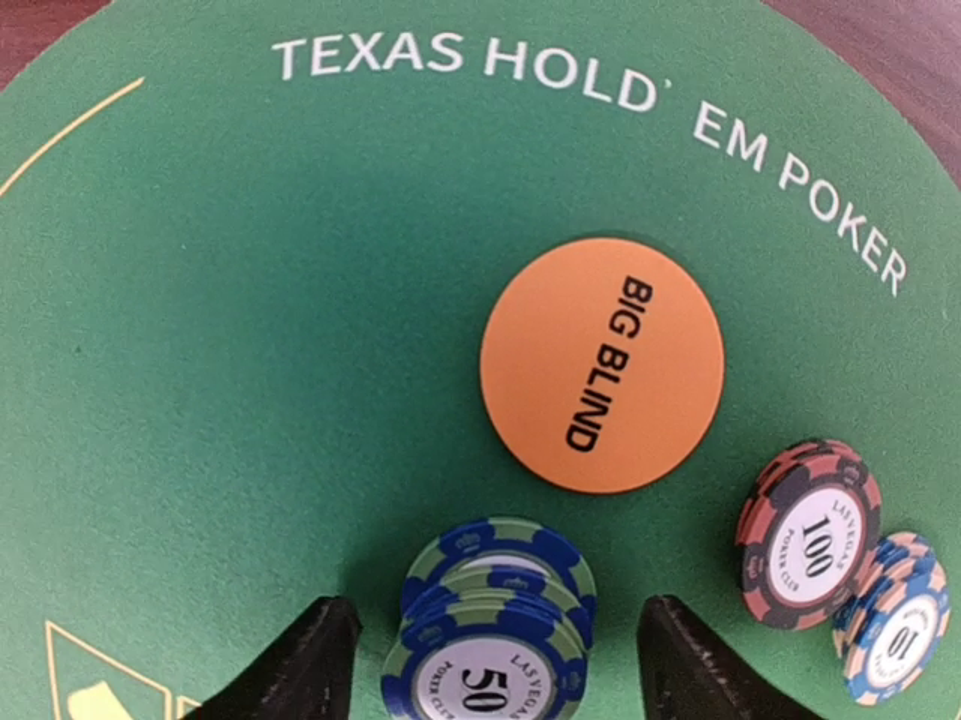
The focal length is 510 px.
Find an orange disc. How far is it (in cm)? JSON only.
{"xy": [602, 353], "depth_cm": 9.5}
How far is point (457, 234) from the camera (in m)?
0.097
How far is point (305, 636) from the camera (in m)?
0.076
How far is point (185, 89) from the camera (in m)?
0.093
